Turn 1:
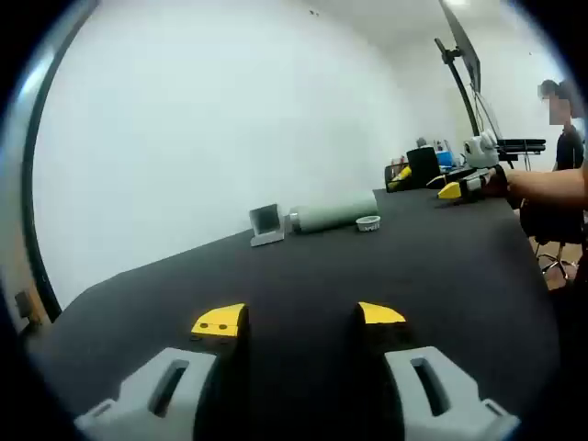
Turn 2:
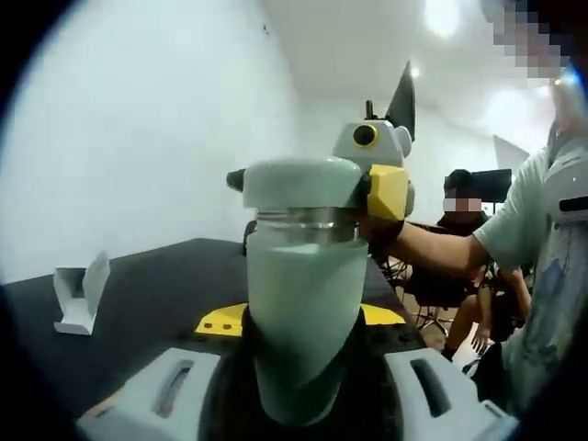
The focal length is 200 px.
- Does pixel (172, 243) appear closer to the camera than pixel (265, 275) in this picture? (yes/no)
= No.
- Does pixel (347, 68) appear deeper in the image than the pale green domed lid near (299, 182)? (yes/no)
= Yes.
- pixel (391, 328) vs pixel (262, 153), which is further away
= pixel (262, 153)
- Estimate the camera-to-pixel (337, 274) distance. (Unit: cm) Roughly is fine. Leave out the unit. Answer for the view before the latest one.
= 19
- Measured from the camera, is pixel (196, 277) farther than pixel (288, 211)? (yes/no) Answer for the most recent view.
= Yes.
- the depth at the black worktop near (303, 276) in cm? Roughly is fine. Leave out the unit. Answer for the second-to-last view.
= 20
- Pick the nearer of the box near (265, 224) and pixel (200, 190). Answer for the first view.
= box near (265, 224)
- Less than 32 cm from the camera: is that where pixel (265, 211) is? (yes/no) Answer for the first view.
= No.
